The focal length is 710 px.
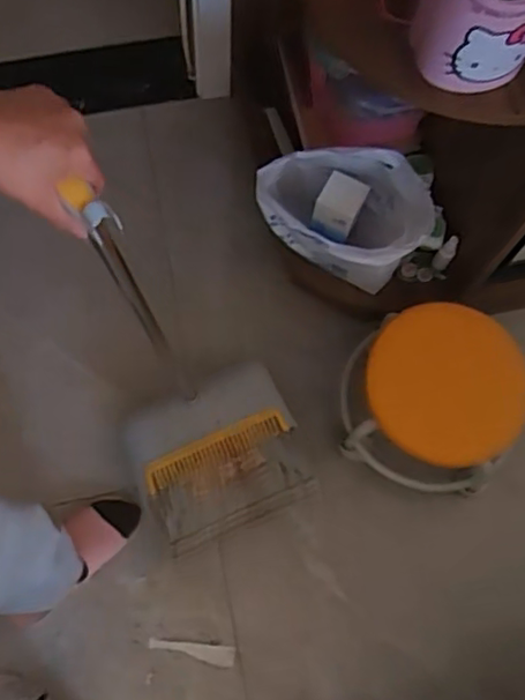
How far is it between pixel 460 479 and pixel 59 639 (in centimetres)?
72.0

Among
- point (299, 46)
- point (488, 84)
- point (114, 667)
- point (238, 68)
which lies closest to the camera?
point (488, 84)

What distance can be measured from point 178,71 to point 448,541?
44.41 inches

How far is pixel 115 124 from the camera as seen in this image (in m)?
1.521

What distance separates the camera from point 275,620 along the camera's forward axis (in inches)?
47.40

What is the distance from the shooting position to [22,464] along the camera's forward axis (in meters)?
1.286

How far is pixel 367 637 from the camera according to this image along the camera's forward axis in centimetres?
125.3

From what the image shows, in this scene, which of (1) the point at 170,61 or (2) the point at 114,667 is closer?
(2) the point at 114,667

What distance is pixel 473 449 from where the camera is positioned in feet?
3.622

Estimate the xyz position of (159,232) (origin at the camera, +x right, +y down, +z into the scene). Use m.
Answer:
(-0.221, -0.251, 1.508)

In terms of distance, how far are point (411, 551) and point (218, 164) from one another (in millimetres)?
854

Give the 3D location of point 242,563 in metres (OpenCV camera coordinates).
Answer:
(-0.035, 0.360, 1.217)

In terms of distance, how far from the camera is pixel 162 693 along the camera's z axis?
3.848ft

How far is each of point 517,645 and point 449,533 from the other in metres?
0.259

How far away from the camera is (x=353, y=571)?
4.200 feet

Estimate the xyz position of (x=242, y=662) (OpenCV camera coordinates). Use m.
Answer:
(-0.034, 0.512, 1.185)

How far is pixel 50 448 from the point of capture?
1.291 m

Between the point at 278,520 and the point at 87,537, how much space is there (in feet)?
1.081

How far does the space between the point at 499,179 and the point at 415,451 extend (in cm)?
46.9

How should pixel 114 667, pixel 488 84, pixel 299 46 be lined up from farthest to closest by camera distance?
pixel 299 46 > pixel 114 667 > pixel 488 84

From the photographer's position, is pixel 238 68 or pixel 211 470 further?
pixel 238 68

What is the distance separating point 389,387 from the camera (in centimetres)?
115.5
